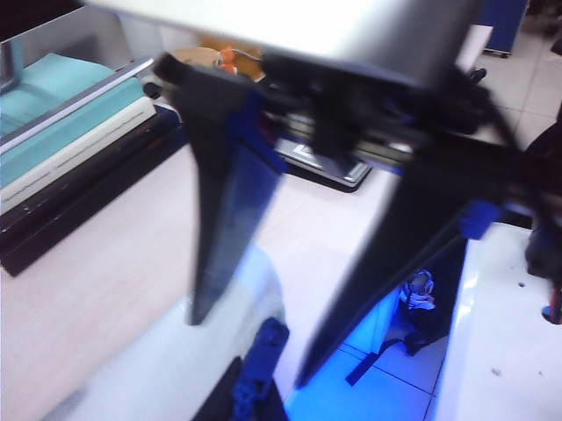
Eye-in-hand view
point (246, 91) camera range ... 5.4 inches
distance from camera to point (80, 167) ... 19.2 inches
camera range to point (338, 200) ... 19.4 inches
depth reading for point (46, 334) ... 15.0 inches
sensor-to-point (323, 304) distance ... 15.3 inches
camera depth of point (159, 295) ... 16.0 inches
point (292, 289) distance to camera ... 15.8 inches
